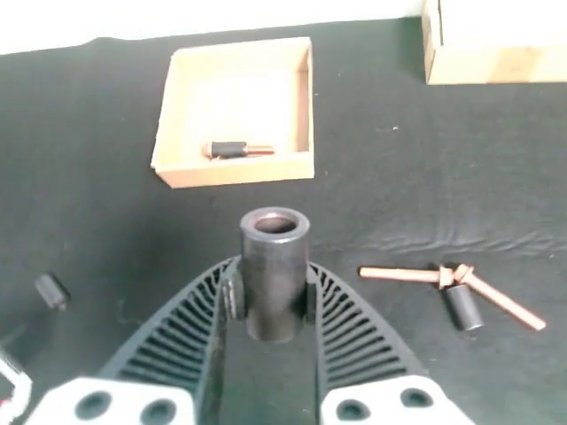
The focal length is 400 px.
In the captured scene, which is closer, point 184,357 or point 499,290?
point 184,357

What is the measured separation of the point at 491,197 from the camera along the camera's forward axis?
1.215 feet

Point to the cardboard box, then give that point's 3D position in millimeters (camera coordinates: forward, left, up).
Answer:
(173, 115), at (421, 111, 95)

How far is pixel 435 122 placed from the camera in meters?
0.410

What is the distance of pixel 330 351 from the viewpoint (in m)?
0.092

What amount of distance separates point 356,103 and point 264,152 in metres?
0.116

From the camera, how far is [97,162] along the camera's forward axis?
45.9 cm

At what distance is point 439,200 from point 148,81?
1.202 feet

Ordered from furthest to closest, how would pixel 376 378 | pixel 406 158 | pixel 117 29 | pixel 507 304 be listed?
pixel 117 29
pixel 406 158
pixel 507 304
pixel 376 378

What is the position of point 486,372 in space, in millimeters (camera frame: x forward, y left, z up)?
(313, -161, -129)

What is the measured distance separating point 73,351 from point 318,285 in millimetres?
339

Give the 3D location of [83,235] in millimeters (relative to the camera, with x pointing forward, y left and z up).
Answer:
(421, 204, -30)

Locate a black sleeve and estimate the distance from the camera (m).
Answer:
(275, 251), 0.113 m

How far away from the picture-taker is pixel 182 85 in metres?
0.445

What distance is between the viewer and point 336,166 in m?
0.409

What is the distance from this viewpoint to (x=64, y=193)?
0.448 metres

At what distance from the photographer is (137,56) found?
0.518 m

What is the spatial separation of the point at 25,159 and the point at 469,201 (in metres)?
0.490

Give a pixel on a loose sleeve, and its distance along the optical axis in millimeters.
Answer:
[462,307], 326 millimeters

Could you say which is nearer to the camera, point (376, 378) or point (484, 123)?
point (376, 378)
